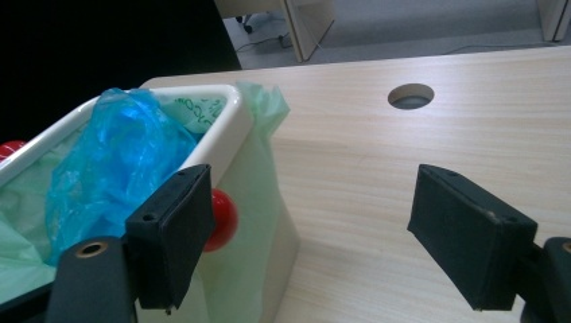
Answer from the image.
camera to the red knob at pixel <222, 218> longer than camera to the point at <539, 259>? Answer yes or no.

yes

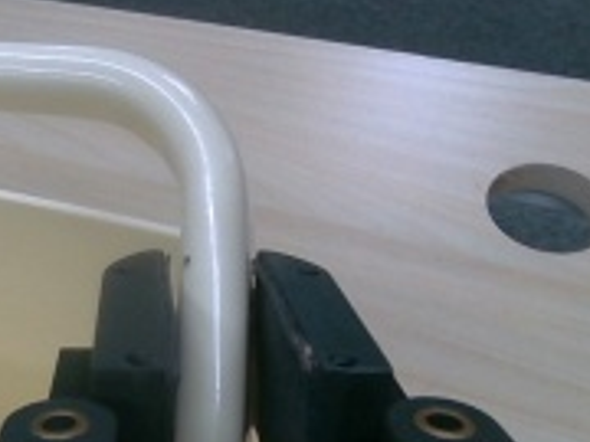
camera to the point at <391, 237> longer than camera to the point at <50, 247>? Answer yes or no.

yes

